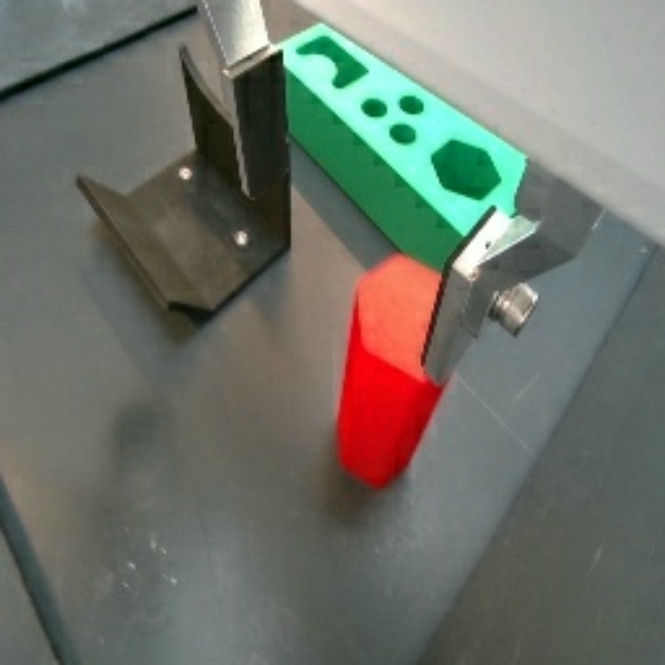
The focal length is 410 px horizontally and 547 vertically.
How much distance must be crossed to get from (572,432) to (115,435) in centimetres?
28.3

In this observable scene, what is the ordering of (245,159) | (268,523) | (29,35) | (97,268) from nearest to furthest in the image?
(245,159)
(268,523)
(97,268)
(29,35)

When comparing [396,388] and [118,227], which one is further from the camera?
[118,227]

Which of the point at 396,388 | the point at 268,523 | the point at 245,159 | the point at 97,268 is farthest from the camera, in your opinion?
the point at 97,268

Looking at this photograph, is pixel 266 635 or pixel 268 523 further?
pixel 268 523

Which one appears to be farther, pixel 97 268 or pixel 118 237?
pixel 97 268

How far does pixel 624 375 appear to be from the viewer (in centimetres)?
25.9

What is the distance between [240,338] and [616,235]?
1.077ft

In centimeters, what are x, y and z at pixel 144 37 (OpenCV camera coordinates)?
(-20.0, -24.5, 44.5)

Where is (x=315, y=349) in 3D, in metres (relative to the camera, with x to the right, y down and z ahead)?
(-0.006, 0.009, 0.284)

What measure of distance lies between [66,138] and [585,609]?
0.46m

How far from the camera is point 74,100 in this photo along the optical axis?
0.39m

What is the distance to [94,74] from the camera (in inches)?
16.19

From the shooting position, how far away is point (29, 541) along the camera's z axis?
0.22m

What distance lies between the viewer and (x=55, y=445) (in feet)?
0.80

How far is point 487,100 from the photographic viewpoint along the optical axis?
0.224 ft

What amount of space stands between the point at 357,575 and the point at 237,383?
4.58 inches

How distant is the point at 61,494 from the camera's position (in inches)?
9.14

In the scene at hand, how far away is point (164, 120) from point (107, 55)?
0.372 ft

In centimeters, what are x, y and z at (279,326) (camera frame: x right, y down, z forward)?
(-3.3, -0.3, 29.0)

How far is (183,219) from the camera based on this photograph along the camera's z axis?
32.1cm

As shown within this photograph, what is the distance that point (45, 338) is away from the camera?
10.84 inches

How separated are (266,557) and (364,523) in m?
0.06
